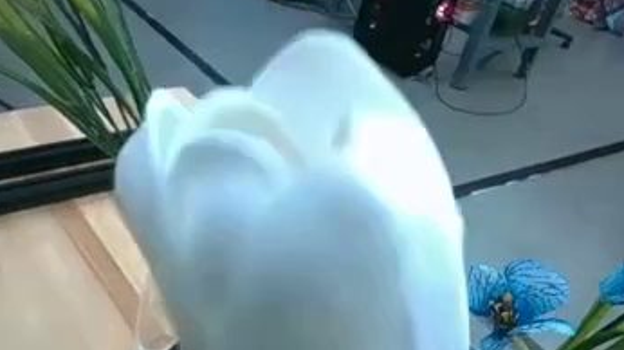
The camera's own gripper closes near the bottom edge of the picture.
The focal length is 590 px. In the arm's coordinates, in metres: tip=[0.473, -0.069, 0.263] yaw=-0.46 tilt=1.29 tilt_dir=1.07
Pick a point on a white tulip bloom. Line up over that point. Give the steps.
White tulip bloom: at (298, 313)
Where the gripper would land: below the image
Offset right in the image: about -0.010 m
Offset up in the image: about -0.031 m, ignoring height (the point only appears above the landing spot because of the viewpoint)
Image right, in the arm's axes = (cos(yaw), sin(yaw)) = (cos(-0.46), sin(-0.46)) = (0.896, -0.444)
Image up, in the arm's axes = (-sin(yaw), cos(yaw)) = (0.444, 0.896)
Move = offset right * image right + offset up * image up = -0.010 * (0.896, -0.444) + (-0.031) * (0.444, 0.896) = (-0.023, -0.023) m
New position = tip + move = (0.473, -0.069) + (-0.023, -0.023) = (0.450, -0.092) m
Distance to move = sqrt((-0.023)^2 + (-0.023)^2) = 0.033 m
Already lined up (within 0.02 m)? 0.033 >= 0.02, so no
